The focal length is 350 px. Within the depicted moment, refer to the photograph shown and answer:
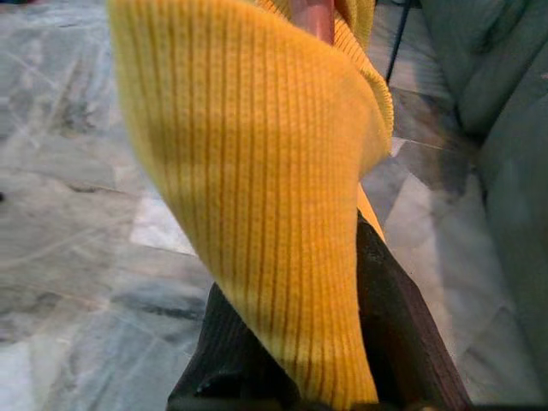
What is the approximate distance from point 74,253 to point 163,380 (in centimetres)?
39.1

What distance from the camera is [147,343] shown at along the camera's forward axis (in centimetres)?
74.0

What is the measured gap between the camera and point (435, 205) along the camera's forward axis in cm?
101.2

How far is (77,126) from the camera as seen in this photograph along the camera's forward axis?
111.3 centimetres

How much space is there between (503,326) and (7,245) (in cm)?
123.5

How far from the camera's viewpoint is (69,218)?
0.91 meters

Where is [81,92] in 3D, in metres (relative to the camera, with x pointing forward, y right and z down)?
(1.219, -0.686, -0.393)

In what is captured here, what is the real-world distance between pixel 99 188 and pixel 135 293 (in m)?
0.34

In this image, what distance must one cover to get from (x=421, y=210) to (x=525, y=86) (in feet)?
1.32

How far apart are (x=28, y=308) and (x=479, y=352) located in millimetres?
1040

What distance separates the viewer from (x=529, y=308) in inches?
30.81

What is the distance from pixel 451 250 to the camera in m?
0.93

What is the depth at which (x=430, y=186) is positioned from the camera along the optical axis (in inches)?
41.61

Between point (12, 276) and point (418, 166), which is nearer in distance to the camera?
point (12, 276)

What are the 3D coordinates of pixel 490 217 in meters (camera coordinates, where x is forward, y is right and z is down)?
(0.943, 0.589, 0.039)

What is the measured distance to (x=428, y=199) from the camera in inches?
40.39

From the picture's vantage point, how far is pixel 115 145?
1.07 m

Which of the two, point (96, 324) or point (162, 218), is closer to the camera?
point (96, 324)

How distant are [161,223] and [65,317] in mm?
301

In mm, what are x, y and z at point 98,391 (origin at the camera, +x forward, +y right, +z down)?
(681, -350, 373)
